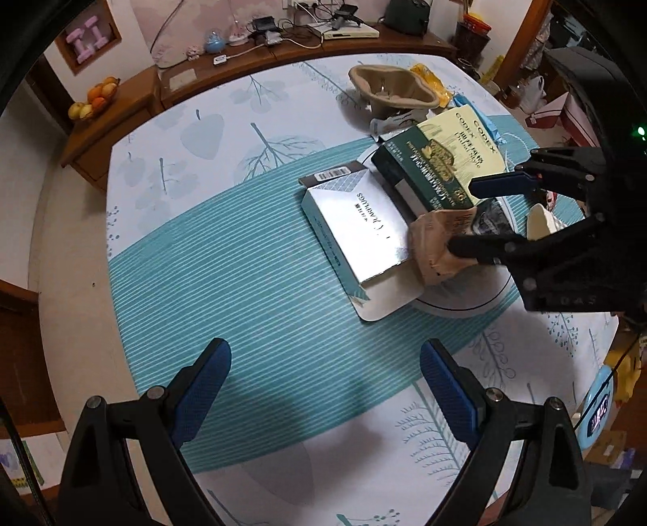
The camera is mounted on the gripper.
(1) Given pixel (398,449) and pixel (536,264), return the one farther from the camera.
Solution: Farther: pixel (398,449)
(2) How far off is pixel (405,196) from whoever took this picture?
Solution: About 19.2 cm.
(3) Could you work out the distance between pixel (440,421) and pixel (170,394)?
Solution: roughly 19.7 cm
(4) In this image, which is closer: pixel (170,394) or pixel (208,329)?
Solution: It looks like pixel (170,394) is nearer.
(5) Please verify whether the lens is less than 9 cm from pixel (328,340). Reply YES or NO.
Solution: NO
